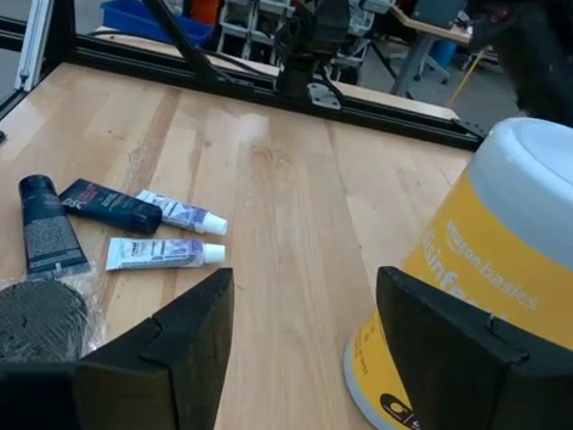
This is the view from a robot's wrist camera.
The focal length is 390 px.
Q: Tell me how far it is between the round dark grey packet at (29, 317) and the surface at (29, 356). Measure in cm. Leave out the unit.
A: 3.2
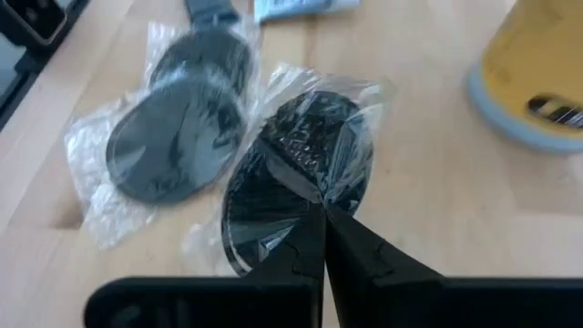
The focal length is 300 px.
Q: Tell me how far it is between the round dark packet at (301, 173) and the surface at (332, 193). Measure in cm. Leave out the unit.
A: 1.6
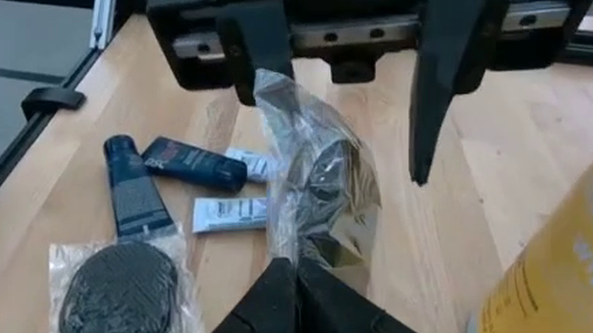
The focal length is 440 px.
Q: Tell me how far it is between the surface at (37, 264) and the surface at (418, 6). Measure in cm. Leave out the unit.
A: 29.5
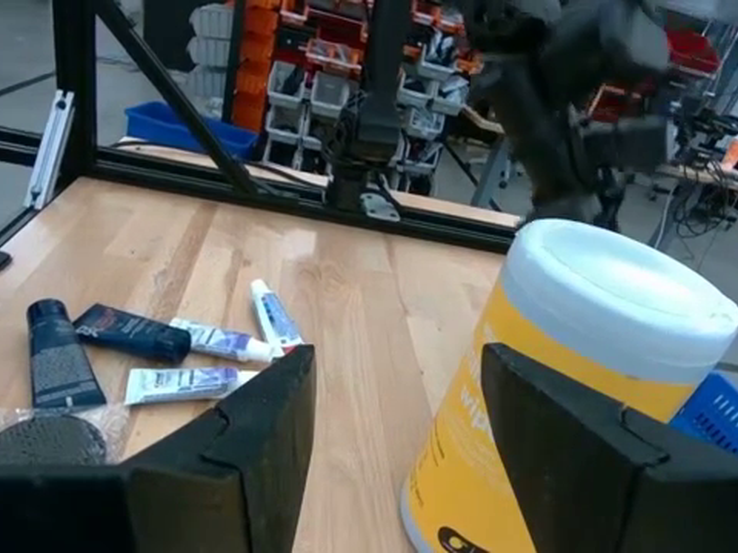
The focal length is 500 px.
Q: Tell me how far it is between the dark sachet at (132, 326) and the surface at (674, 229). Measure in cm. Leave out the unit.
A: 317.1
